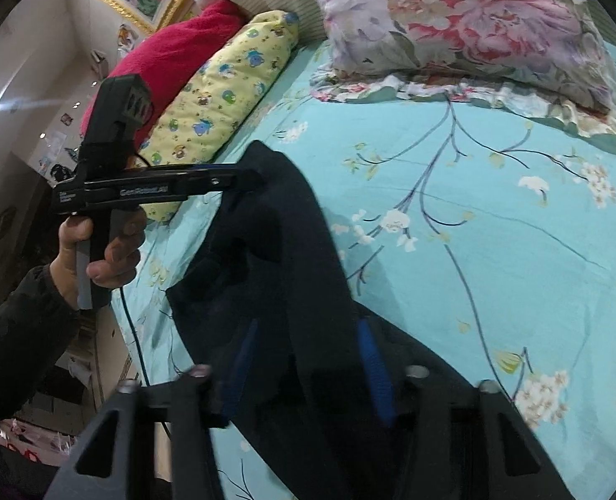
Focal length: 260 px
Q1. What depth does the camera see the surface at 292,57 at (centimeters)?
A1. roughly 41.9 cm

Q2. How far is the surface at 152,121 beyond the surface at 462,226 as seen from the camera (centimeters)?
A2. roughly 21.0 cm

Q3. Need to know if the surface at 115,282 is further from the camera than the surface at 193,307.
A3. no

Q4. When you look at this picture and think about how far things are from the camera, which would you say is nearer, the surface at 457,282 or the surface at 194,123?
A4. the surface at 457,282

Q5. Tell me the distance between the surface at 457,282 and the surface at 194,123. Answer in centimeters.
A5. roughly 45.8 cm

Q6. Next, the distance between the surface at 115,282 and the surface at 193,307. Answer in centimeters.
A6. roughly 10.3 cm

